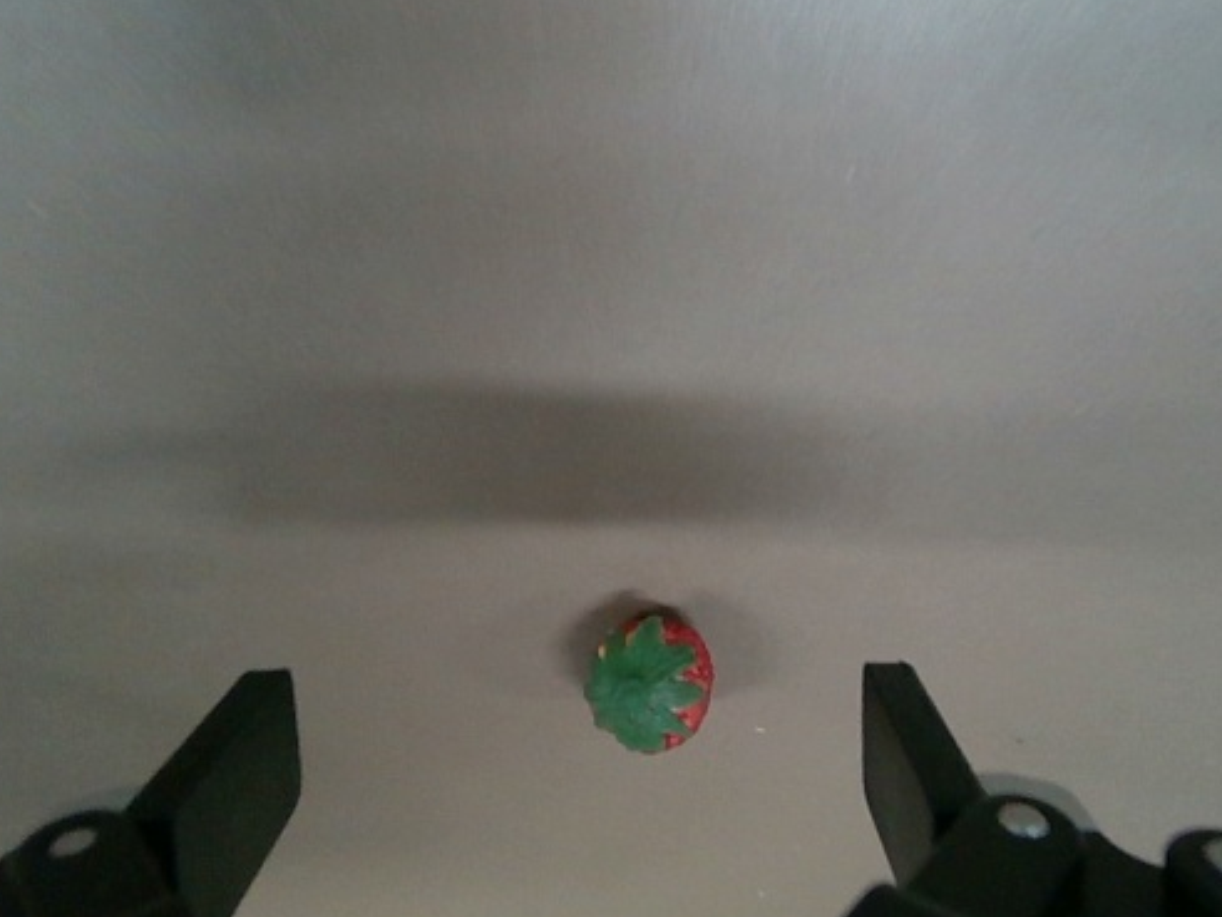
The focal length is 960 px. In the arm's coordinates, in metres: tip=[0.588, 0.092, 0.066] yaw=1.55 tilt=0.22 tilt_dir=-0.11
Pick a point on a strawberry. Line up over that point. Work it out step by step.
Strawberry: at (651, 674)
Spot straight below the gripper: (600, 492)
Error right in the picture ≈ 0.012 m
Error up in the picture ≈ -0.039 m
Picture right, in the arm's axes = (cos(yaw), sin(yaw)) = (cos(1.55), sin(1.55)) = (0.021, 1.000)
Picture up, in the arm's axes = (-sin(yaw), cos(yaw)) = (-1.000, 0.021)
Move = error right · picture right + error up · picture up = 0.012 · (0.021, 1.000) + (-0.039) · (-1.000, 0.021) = (0.039, 0.011) m
New position = tip + move = (0.588, 0.092) + (0.039, 0.011) = (0.627, 0.103) m
Length of the move = √(0.039² + 0.011²) = 0.041 m
Lined up before moving (within 0.02 m)? 0.041 ≥ 0.02, so no
